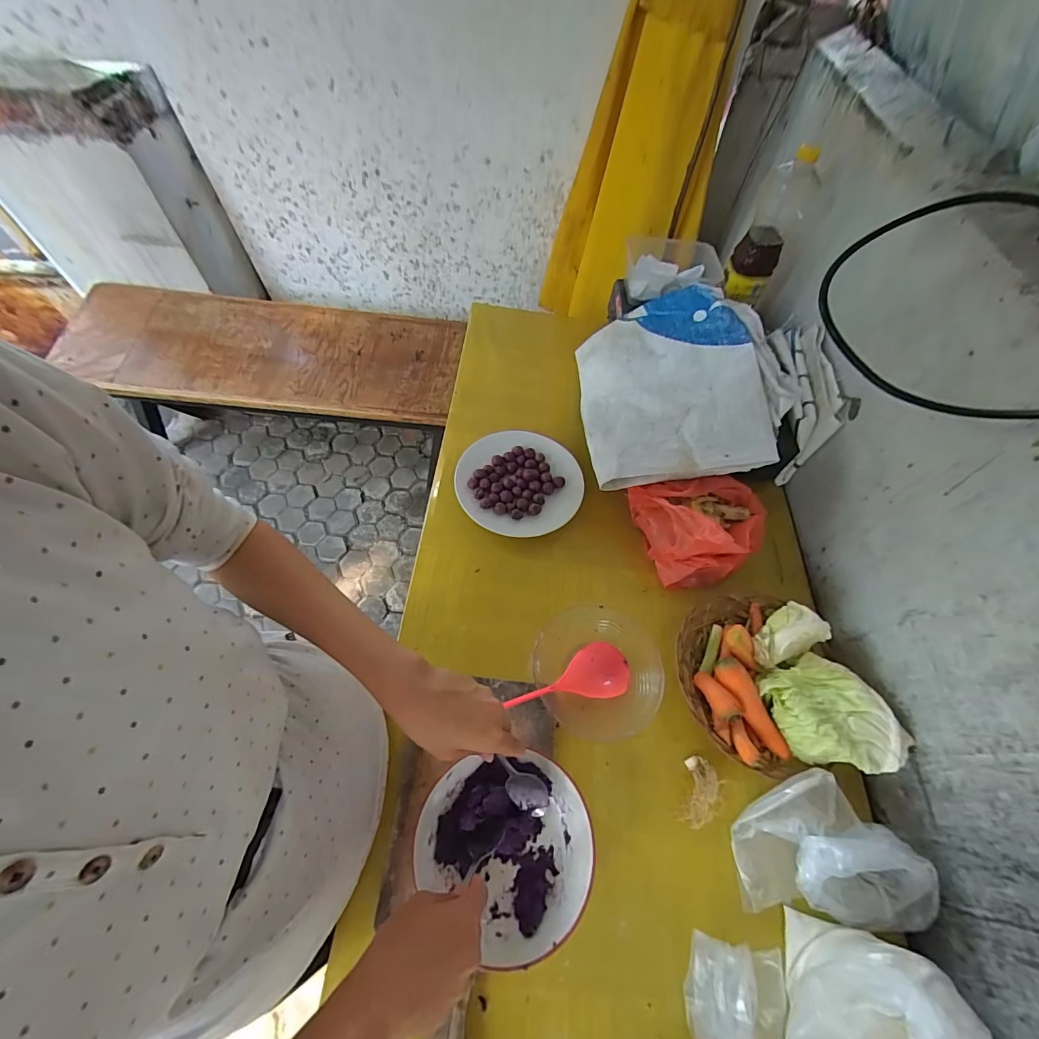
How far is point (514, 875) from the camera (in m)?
0.419
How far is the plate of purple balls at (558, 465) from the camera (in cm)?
70.3
